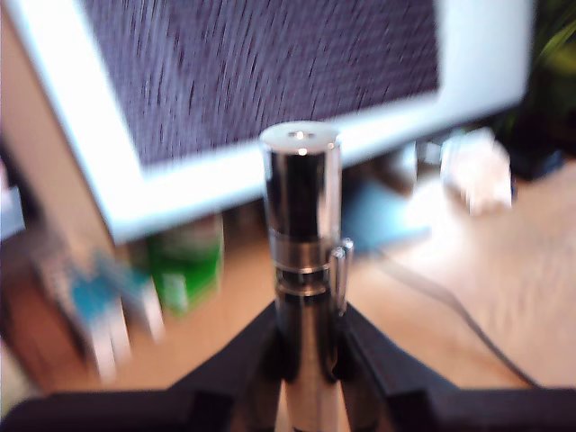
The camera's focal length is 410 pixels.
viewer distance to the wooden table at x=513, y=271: 47cm
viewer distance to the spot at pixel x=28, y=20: 29cm
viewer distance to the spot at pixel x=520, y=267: 47cm
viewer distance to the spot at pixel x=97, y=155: 35cm
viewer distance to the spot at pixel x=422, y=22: 44cm
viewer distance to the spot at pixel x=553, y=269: 46cm
